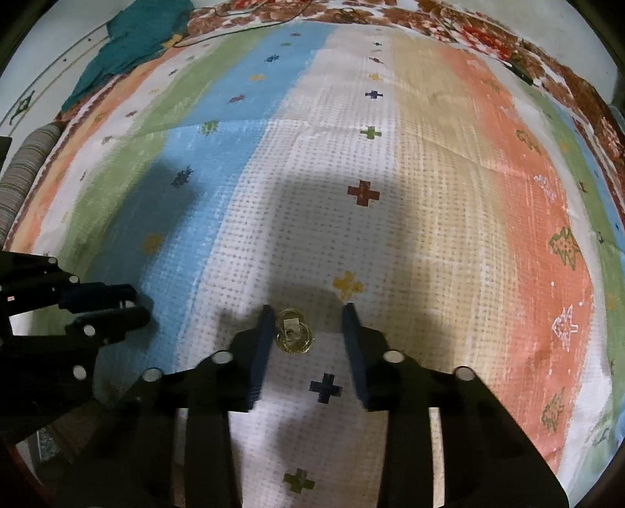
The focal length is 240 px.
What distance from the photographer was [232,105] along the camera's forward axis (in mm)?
202

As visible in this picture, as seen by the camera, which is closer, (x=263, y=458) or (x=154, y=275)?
(x=263, y=458)

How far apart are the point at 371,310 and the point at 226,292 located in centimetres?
8.0

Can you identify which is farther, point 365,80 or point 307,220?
point 365,80

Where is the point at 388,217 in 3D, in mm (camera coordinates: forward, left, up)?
(138, -46, 22)

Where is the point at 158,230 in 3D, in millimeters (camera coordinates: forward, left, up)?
(151, 113, 18)

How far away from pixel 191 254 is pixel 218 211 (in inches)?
1.33

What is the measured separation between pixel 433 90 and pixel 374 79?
7.0 centimetres

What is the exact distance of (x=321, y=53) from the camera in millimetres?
246

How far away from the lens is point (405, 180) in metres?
0.149

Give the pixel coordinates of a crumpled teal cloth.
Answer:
[132, 42]

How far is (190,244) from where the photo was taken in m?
0.143

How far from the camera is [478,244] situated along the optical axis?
0.421 feet

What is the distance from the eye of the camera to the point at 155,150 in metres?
0.187

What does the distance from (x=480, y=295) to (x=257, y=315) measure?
0.425 feet

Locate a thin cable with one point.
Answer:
[242, 30]

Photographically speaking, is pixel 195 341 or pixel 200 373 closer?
pixel 200 373

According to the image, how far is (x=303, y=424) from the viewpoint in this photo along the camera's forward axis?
0.099 metres

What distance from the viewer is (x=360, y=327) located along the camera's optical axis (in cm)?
9.5
